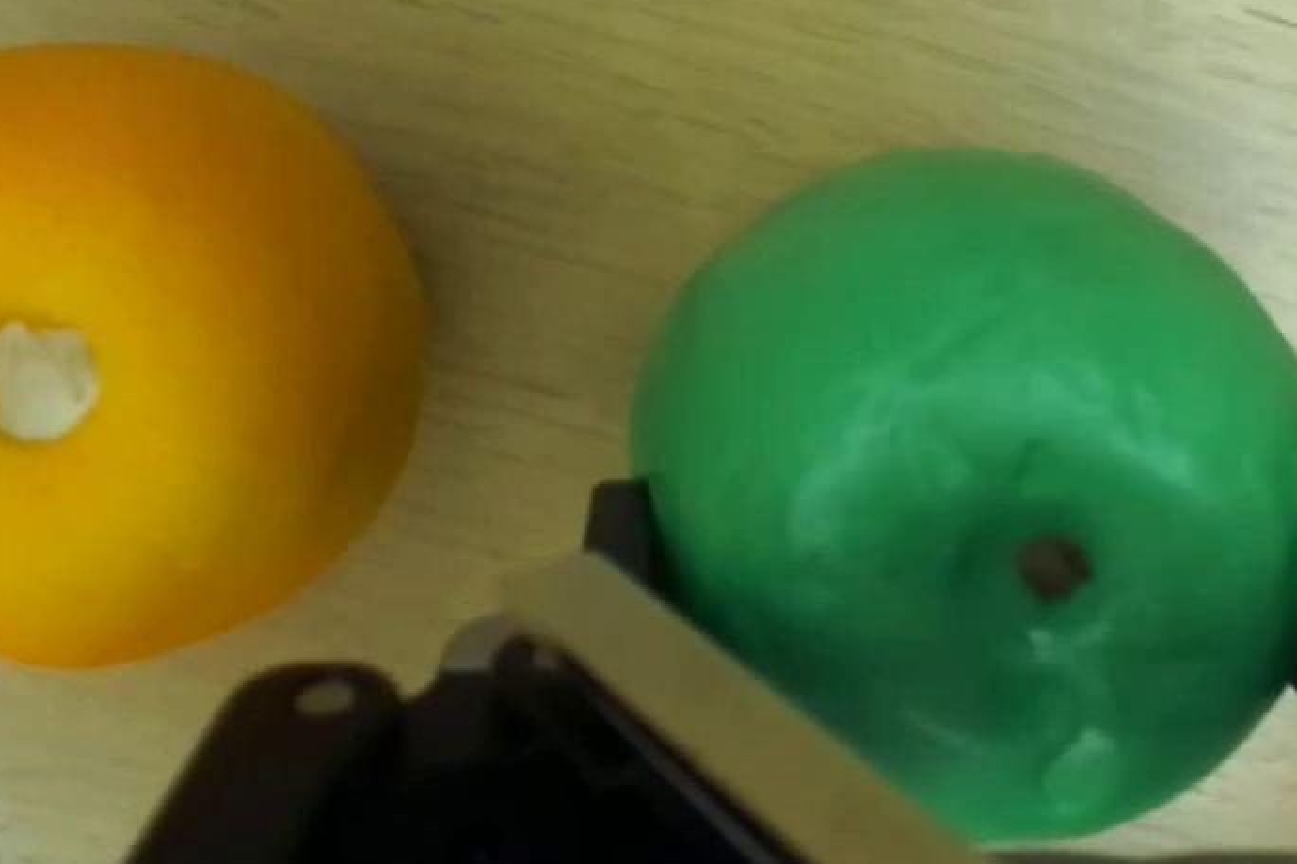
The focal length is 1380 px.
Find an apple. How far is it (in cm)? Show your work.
Pixel: (983, 424)
Edge pixels: (724, 249), (1276, 700)
Span in the image = √((1276 − 724)² + (700 − 249)²) = 713 px
Real span ≈ 7.1 cm
Distance from the camera = focal length × real span ÷ span in the image = 1380 × 7.1 ÷ 713 = 13.7 cm
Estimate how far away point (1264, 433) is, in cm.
12.9
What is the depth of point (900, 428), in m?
0.13
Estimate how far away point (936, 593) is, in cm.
12.7
